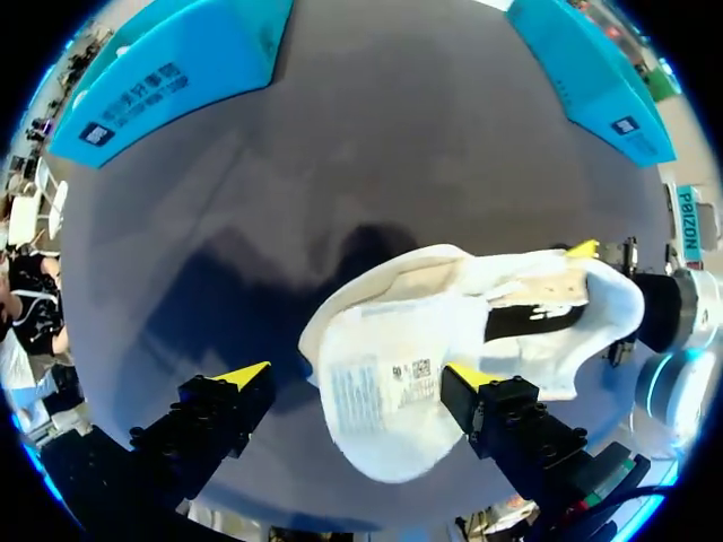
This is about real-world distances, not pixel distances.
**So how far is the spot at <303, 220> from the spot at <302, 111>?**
Approximately 11.5 cm

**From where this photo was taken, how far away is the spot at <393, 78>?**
Approximately 18.7 cm

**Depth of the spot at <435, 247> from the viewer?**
Approximately 18.5 cm

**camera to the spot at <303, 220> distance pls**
Approximately 19.5 cm

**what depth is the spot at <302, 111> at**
Approximately 18.8 cm

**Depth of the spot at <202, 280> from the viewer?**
Approximately 19.7 cm

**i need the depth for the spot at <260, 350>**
Approximately 20.1 cm

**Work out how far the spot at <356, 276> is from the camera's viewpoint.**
Approximately 19.8 cm

